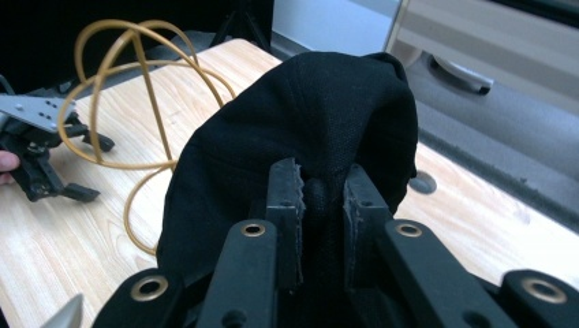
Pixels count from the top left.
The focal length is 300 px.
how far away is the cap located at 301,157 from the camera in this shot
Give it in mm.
118 mm
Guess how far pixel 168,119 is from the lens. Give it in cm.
53.2 cm
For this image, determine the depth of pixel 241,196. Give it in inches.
5.7 in
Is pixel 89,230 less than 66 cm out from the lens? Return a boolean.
True
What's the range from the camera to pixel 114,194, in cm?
42.1 cm
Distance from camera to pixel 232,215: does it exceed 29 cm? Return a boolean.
False
